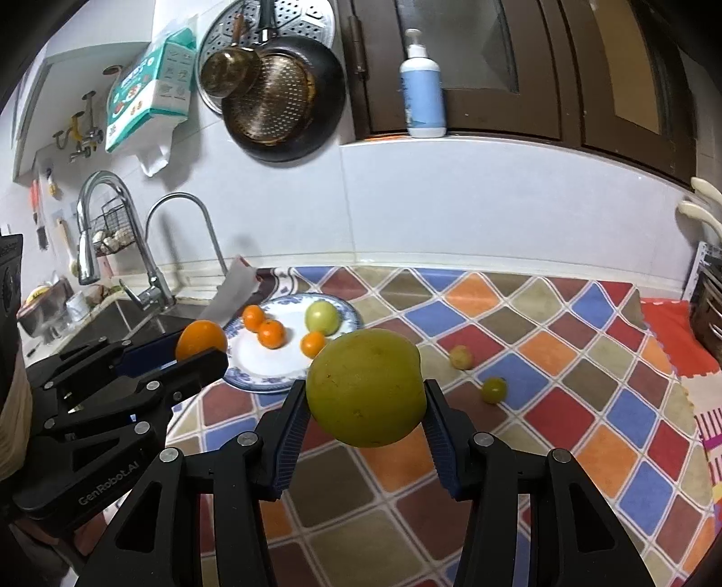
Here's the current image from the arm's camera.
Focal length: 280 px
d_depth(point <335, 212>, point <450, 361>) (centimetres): 12.3
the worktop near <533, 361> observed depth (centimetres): 29.4
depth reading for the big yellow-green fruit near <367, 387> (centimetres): 8.5
